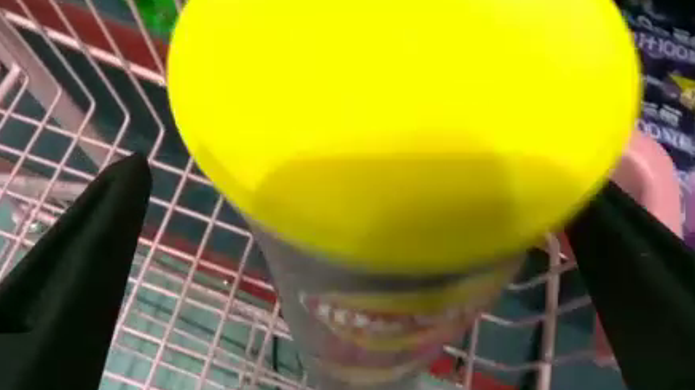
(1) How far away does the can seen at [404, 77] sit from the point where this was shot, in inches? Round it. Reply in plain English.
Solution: The can seen at [404, 77] lies at roughly 3 inches from the camera.
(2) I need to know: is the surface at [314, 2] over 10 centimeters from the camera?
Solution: Nope.
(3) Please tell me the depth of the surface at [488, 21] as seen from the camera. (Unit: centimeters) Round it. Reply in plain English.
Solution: Relative to the camera, the surface at [488, 21] sits at a depth of 7 centimeters.
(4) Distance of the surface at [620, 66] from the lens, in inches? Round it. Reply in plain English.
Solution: The distance from the camera to the surface at [620, 66] is 3 inches.
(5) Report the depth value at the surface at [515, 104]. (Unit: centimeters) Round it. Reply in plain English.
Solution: In this image, the depth of the surface at [515, 104] is roughly 7 centimeters.
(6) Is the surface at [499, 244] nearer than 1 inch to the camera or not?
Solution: Nope.
